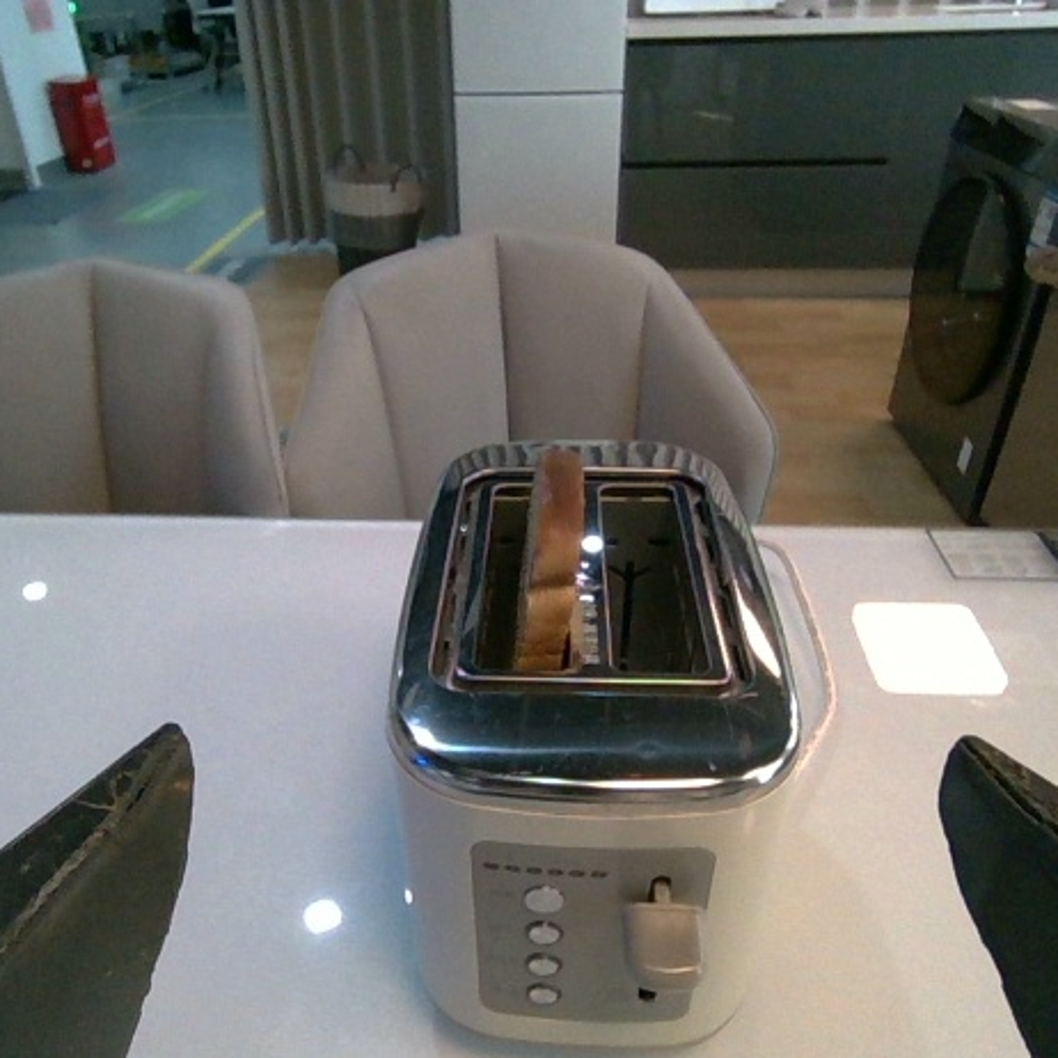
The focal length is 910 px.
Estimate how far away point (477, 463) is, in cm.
47.9
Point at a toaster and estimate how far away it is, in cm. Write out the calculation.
Location: (594, 802)
Edge pixels: (390, 744), (800, 744)
Size in pixels = 800 − 390 = 410 px
Real size ≈ 14.2 cm
Distance from the camera = focal length × real size ÷ size in pixels = 910 × 14.2 ÷ 410 = 31.5 cm
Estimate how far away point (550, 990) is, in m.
0.36
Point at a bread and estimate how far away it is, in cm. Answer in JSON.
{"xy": [548, 630], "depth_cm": 35.9}
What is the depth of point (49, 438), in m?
0.94
